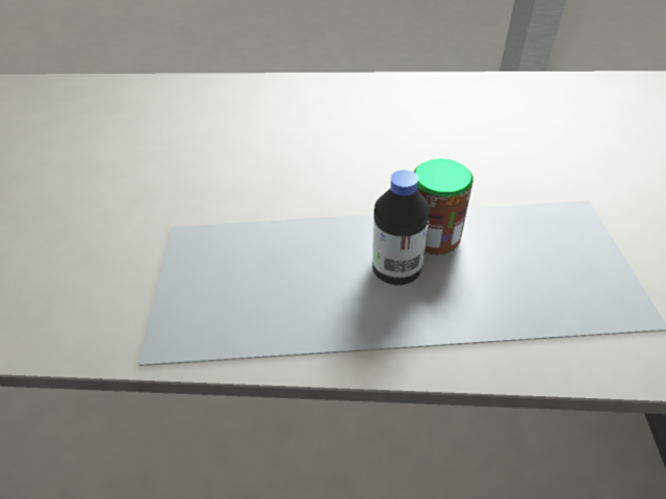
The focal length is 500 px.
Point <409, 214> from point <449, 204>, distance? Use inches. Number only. 2.7
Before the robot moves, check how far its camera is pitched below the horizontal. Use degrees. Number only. 46
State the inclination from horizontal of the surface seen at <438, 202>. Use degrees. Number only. 90
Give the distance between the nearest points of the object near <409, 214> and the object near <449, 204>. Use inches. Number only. 0.2
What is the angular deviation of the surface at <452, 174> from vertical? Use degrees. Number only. 90
